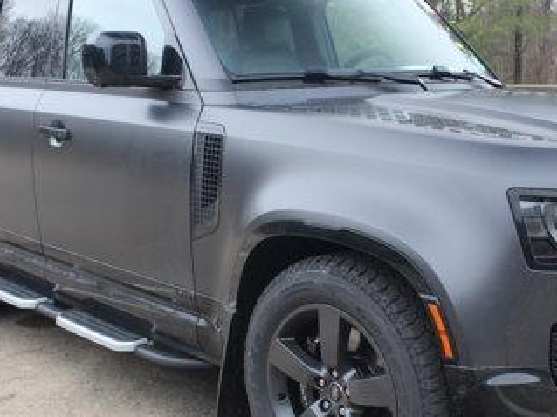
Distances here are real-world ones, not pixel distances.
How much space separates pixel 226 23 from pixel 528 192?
160cm

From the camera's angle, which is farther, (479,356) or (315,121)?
(315,121)

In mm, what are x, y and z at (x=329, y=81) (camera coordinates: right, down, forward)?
(204, -507, 3521)

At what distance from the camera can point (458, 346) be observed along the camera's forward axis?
8.07 ft

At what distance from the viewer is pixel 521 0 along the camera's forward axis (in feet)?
71.2

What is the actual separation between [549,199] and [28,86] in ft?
9.15

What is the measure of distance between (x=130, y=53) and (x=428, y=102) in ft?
3.60

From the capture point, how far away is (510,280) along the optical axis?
2379mm

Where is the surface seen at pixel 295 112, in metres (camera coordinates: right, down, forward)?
(0.06, -0.33, 3.06)

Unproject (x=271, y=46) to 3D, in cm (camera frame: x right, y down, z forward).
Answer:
(-3, -65, 359)

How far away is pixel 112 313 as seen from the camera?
3.95m

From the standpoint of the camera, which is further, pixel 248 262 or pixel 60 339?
pixel 60 339

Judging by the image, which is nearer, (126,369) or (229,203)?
(229,203)

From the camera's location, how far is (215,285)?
326cm

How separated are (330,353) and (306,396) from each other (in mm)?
269

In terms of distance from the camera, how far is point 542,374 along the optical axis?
242 centimetres

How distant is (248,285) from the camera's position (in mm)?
3184

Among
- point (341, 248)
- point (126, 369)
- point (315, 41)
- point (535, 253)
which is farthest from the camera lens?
point (126, 369)

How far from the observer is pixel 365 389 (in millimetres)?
2724

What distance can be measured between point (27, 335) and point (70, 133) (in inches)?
64.5

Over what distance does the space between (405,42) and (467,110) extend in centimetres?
110

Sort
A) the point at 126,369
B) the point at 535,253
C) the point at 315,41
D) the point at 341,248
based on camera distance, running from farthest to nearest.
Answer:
the point at 126,369 → the point at 315,41 → the point at 341,248 → the point at 535,253

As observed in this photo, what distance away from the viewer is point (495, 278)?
2.39 metres
